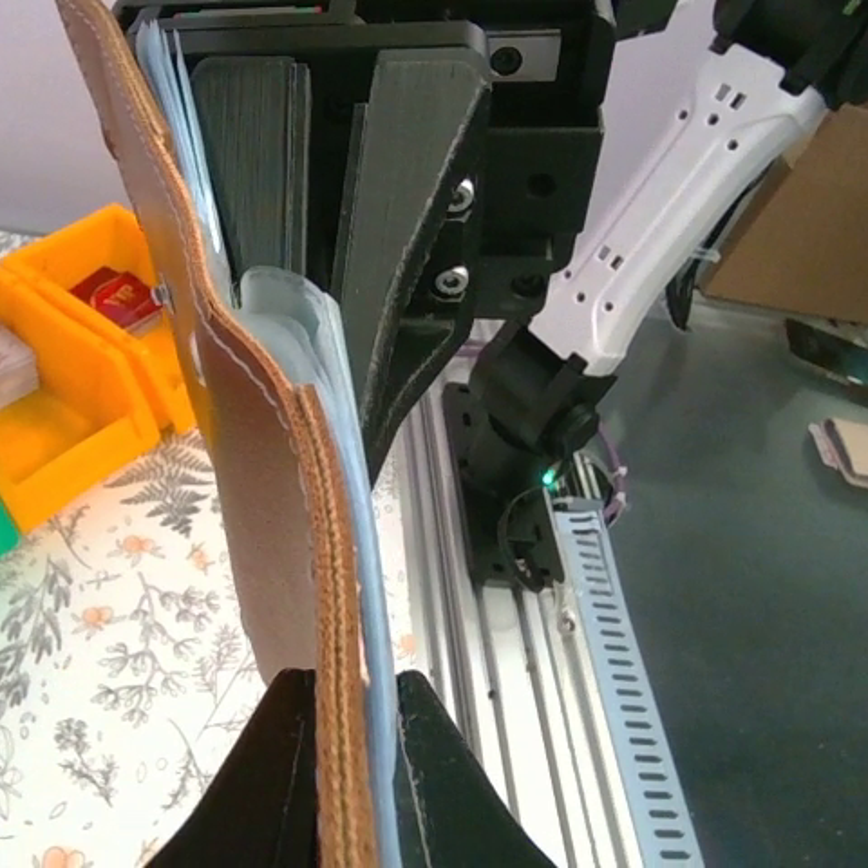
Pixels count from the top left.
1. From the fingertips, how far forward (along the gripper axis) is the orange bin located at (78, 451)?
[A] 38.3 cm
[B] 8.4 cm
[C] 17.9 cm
A
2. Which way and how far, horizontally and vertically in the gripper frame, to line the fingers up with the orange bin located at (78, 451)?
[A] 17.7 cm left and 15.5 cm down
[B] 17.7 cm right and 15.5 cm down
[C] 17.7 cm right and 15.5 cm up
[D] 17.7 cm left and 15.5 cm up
A
